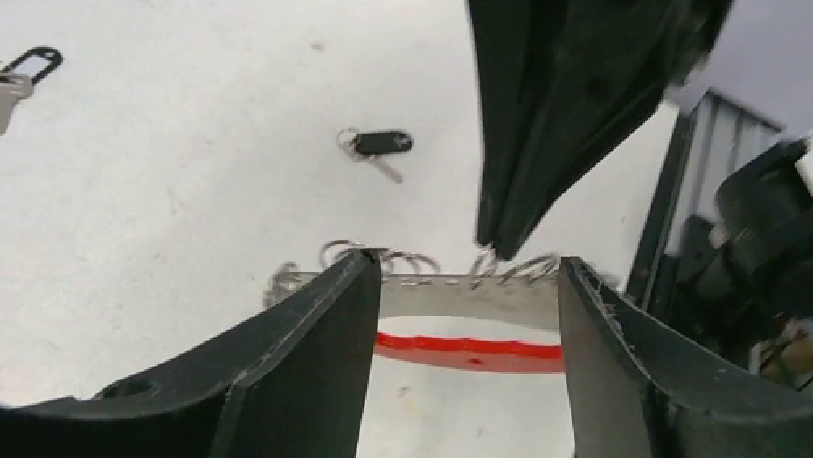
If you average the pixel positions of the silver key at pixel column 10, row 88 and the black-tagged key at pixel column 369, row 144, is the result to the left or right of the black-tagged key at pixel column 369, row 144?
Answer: left
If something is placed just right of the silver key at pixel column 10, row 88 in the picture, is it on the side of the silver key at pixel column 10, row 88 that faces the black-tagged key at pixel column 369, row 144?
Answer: yes
